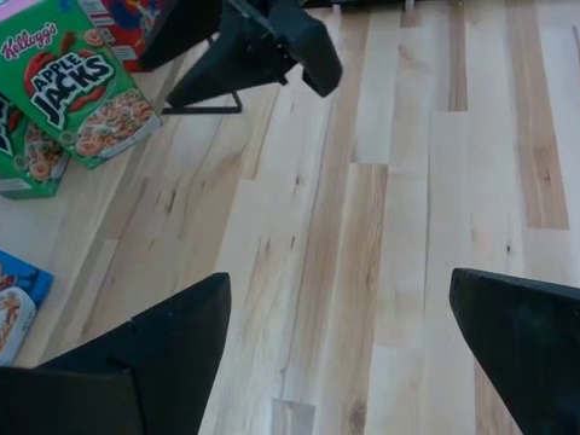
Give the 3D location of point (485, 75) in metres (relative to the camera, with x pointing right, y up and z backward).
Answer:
(0.245, 0.178, -0.481)

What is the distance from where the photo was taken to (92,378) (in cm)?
5.2

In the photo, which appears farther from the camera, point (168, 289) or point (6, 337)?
point (168, 289)

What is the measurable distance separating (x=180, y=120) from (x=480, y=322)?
1.739ft

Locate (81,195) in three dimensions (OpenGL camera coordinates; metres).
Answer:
(-0.166, 0.018, -0.316)

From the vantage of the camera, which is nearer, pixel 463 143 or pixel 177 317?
pixel 177 317

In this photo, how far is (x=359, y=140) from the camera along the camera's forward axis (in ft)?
1.553

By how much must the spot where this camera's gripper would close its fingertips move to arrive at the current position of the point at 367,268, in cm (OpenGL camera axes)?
(6.5, -3.2, -28.5)

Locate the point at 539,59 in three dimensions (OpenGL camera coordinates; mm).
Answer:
(312, 197, -477)

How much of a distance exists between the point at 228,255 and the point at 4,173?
0.704ft

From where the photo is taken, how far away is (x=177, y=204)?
19.05 inches

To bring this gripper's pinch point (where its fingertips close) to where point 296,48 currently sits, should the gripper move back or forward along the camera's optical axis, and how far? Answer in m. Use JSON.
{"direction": "forward", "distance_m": 0.107}

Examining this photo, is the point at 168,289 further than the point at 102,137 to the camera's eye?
Yes

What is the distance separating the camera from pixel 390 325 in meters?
0.362

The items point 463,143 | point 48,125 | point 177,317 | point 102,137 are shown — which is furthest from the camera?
point 463,143

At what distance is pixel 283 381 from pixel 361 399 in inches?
2.86

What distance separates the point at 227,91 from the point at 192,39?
6.6 centimetres

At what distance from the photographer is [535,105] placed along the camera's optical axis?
0.445m

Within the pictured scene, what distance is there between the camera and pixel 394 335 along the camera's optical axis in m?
0.357

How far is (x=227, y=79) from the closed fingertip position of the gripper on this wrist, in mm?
200

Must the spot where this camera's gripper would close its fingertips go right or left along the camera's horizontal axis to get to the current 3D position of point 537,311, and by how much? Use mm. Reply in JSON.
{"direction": "right", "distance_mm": 32}

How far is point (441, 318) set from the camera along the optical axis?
35.5 cm

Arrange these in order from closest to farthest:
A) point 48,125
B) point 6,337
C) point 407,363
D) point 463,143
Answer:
point 6,337 < point 48,125 < point 407,363 < point 463,143

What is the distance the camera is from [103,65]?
0.953ft

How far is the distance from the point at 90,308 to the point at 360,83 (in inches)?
16.87

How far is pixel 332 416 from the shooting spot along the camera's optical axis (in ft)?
1.100

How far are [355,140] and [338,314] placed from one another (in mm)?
214
